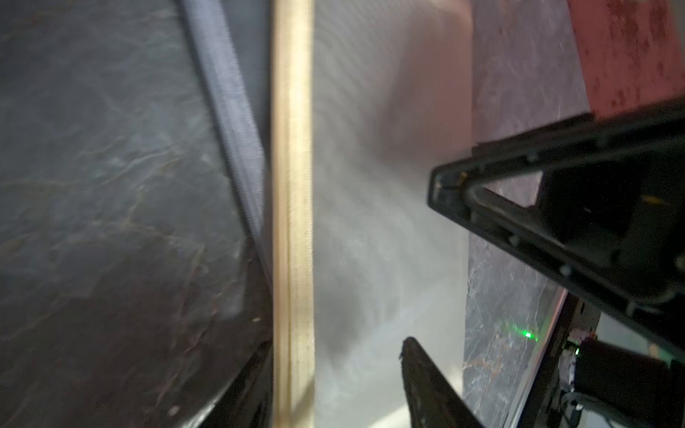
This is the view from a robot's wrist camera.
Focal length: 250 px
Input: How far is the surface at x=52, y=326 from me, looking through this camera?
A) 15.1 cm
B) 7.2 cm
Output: B
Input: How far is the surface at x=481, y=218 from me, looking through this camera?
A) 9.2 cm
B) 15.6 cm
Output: A
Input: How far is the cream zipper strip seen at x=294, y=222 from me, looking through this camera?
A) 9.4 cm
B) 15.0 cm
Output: A
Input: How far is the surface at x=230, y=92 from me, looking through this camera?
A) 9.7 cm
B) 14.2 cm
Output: A
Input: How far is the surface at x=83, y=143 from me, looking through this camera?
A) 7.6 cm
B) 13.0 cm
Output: A
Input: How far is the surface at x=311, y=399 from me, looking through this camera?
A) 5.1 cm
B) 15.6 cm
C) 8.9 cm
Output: C
